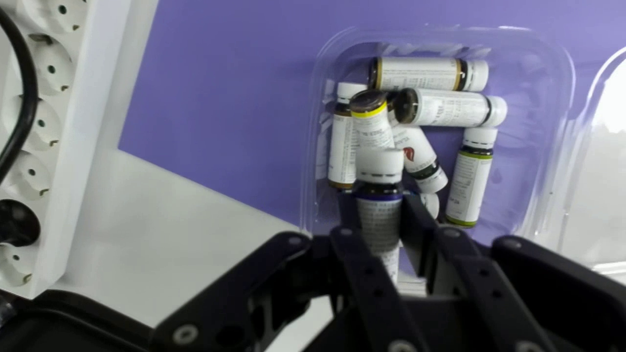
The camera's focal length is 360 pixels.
Q1. Could you estimate how far point (67,310) is from the camera?
[1] 1.33 metres [2] 0.69 metres [3] 2.58 metres [4] 0.36 metres
A1. [4]

Q2. The small bottle at pixel (379,168) closer than 0.35 metres to the lens?
[1] Yes [2] No
A2. [1]

Q3. what depth is point (405,173) at
[1] 0.60 metres [2] 2.63 metres [3] 1.26 metres [4] 0.29 metres
A3. [4]

Q4. Point (328,44) is how far from the camera?
[1] 0.26 metres [2] 0.15 metres
A4. [1]

Q5. What's the camera's distance to point (527,184)?
[1] 0.15 metres [2] 1.13 metres [3] 0.58 metres [4] 0.30 metres
A5. [4]

Q6. camera to point (196,181) distance pls
[1] 0.64 metres [2] 0.30 metres
A6. [2]

Q7. distance from camera to point (113,250)?
[1] 0.19 metres [2] 0.11 metres [3] 0.58 metres [4] 0.33 metres
A7. [4]

